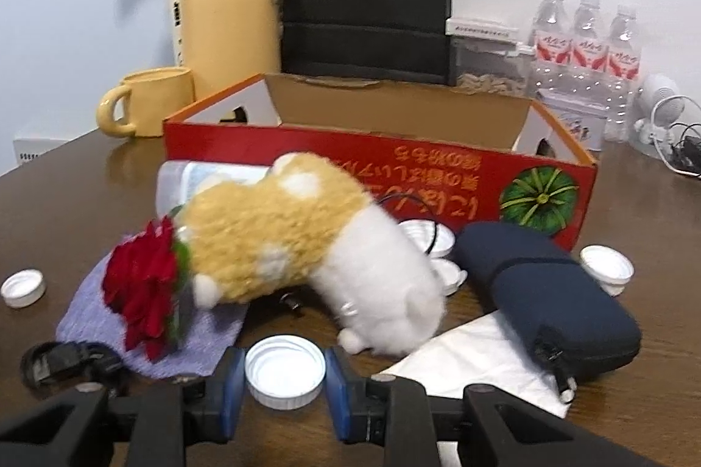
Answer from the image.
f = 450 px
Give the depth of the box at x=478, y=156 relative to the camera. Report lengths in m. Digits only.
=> 0.274
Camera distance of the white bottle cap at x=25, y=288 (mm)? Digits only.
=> 254
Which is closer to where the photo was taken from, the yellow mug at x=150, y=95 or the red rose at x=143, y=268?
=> red rose
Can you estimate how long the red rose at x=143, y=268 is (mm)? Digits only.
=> 59
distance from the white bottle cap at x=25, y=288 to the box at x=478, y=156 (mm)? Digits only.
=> 305
